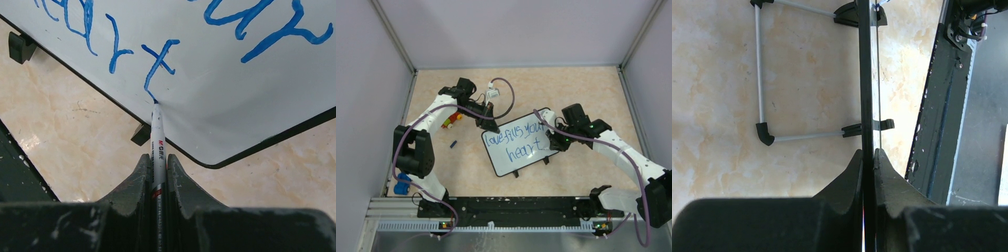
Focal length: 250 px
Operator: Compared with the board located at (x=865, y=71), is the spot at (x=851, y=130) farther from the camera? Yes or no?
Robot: Yes.
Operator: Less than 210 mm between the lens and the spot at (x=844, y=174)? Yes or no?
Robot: Yes.
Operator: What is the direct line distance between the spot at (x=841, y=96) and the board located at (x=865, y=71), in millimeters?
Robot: 203 mm.
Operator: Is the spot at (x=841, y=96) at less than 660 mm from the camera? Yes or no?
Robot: Yes.
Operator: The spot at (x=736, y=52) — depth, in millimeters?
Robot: 258 mm.
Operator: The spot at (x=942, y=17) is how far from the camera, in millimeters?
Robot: 447 mm.
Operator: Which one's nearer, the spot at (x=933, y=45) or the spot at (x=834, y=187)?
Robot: The spot at (x=834, y=187).
